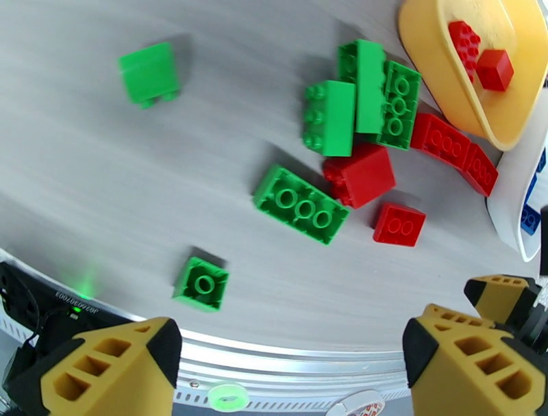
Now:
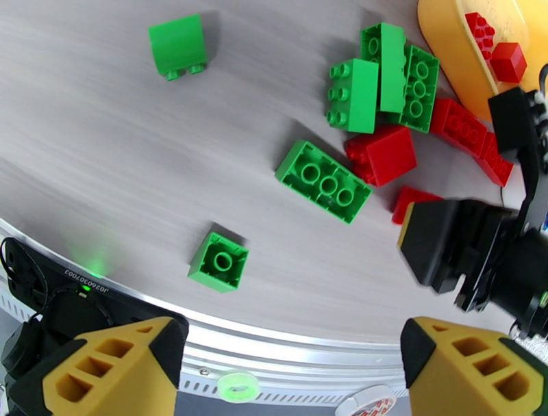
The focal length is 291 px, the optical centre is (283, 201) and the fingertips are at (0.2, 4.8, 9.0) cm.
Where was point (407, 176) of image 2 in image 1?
[386, 195]
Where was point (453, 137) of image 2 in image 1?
[434, 152]
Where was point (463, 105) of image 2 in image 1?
[446, 117]
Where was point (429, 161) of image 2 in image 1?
[411, 177]
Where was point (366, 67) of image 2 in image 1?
[342, 89]
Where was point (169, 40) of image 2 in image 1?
[141, 69]
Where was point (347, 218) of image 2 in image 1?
[325, 240]
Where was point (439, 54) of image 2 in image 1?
[421, 67]
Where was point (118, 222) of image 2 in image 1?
[102, 247]
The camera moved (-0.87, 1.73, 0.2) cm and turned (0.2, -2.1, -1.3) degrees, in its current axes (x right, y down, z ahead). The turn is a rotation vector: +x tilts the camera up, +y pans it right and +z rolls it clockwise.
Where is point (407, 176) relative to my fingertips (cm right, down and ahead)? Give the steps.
Same point in image 1: (386, 195)
Lens distortion: small
Corrected for the turn = (386, 195) rotated by (-0.2, 2.1, 1.3) degrees = (398, 198)
Parallax in y = 198 - 176 = 22 px
Pixels from centre = 198 - 201 = -3 px
Depth = (focal length * move down - pixels from centre * move ahead) / parallax = (291 * 1.73 - (-3) * 0.2) / 22 = (503.43 - (-0.6)) / 22 = 504.03 / 22 = 22.9 cm
Right of the camera ≈ 10.5 cm
Down from the camera ≈ -2.1 cm
From the fingertips = (right, down, depth) - fingertips = (10.5, -2.1, 22.9) - (0.2, 4.8, 9.0) = (10.3, -6.9, 13.9) cm
Between the fingers? no
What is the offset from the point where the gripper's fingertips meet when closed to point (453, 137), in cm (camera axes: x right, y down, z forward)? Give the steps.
Same point in image 1: (434, 152)
Lens distortion: too large to triangulate
Estimated depth ≈ 21.7 cm
Right of the camera ≈ 15.0 cm
Down from the camera ≈ -5.6 cm
From the fingertips = (right, down, depth) - fingertips = (15.0, -5.6, 21.7) - (0.2, 4.8, 9.0) = (14.8, -10.4, 12.7) cm
Between the fingers? no
